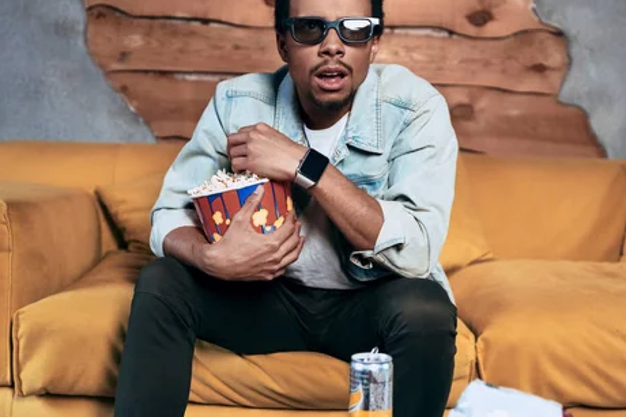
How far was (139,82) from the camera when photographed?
285 centimetres

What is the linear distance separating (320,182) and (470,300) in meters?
0.60

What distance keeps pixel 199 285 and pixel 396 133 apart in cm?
52

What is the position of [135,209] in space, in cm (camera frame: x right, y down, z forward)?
(-47, 0, 238)

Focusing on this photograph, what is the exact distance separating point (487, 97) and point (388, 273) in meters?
1.27

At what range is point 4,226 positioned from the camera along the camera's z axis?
1874 mm

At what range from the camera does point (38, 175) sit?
253 centimetres

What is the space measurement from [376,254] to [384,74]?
47 cm

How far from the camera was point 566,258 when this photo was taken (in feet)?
8.43

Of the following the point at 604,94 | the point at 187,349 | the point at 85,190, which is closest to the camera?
the point at 187,349

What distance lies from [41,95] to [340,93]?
138 cm

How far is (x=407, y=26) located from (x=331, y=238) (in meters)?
1.24

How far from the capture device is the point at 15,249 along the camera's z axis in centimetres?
189

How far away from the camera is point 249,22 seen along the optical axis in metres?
2.82

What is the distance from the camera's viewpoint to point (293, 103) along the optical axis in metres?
1.95

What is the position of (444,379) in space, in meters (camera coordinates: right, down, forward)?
(0.22, 0.29, 1.52)

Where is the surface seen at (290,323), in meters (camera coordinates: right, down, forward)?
(-0.04, 0.23, 1.76)

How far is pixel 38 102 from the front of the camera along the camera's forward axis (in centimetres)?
285

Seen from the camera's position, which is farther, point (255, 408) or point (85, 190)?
point (85, 190)

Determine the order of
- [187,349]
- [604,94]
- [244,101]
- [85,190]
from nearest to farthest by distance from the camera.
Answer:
[187,349]
[244,101]
[85,190]
[604,94]

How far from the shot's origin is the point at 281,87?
6.53 feet

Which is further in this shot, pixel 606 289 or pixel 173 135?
pixel 173 135

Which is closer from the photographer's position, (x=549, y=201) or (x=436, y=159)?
(x=436, y=159)
